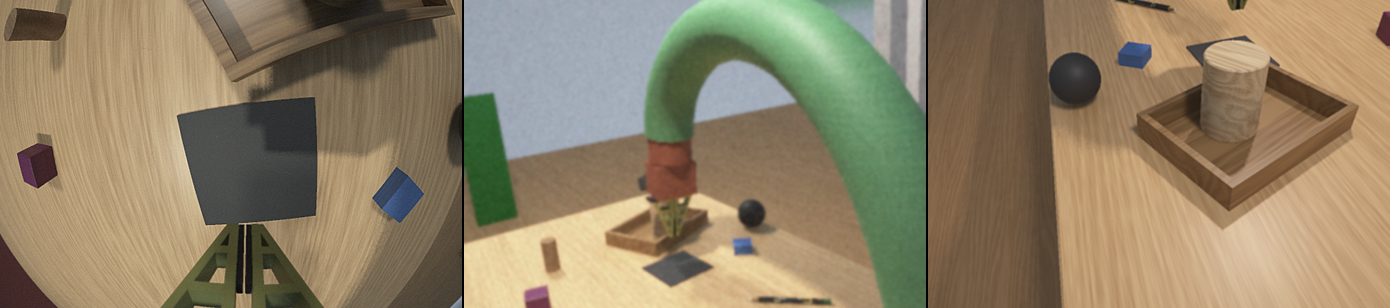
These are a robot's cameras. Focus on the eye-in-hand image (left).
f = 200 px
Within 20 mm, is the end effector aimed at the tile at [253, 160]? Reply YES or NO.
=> YES.
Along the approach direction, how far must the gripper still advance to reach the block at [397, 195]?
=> 4.0 cm from the fingertips.
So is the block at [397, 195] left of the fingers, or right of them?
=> The answer is right.
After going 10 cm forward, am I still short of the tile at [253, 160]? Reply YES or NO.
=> NO.
